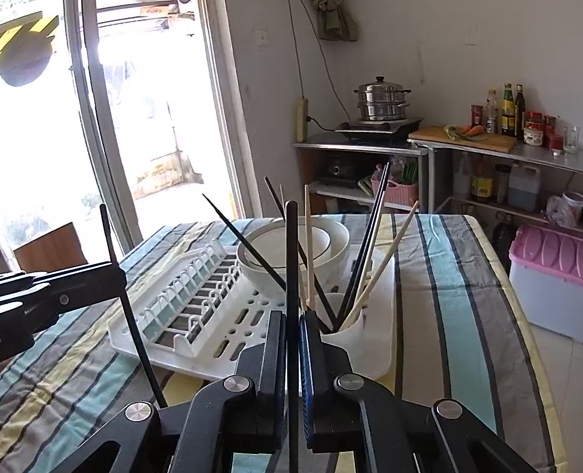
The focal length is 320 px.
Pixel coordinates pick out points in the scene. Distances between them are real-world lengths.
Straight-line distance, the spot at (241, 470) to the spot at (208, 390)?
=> 22.3 cm
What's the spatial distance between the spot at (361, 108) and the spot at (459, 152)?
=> 54.0 cm
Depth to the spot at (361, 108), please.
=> 146.7 cm
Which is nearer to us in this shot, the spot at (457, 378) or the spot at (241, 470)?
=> the spot at (241, 470)
